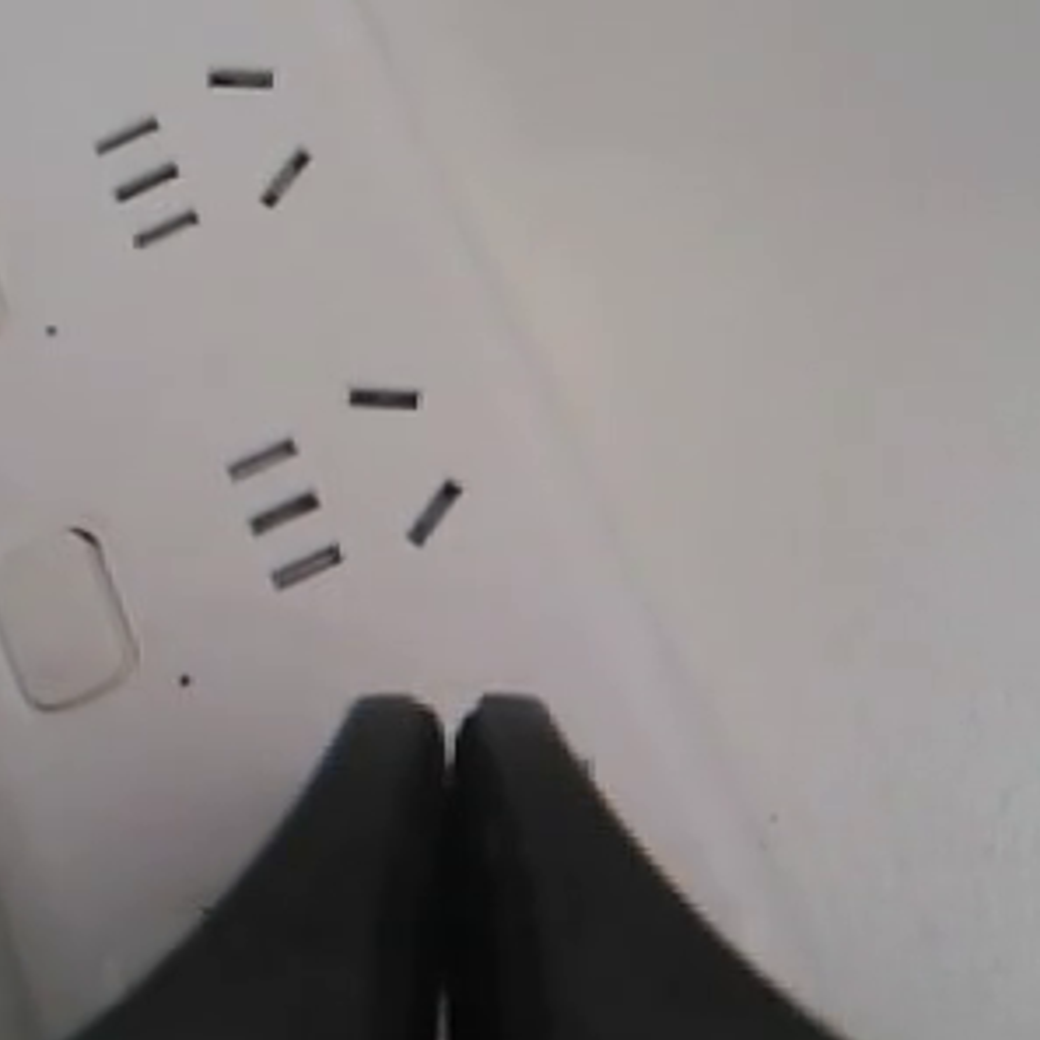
### How far is the power strip from where the picture was taken (cm)?
18.3 centimeters

### How wide is the switch at (57, 614), for grasping purposes (cm)?
1.2 centimeters

### i need the depth for the switch at (57, 614)
I need it in cm.
18.0 centimeters

### Along its longest axis, how long is the switch at (57, 614) (cm)?
1.8 centimeters

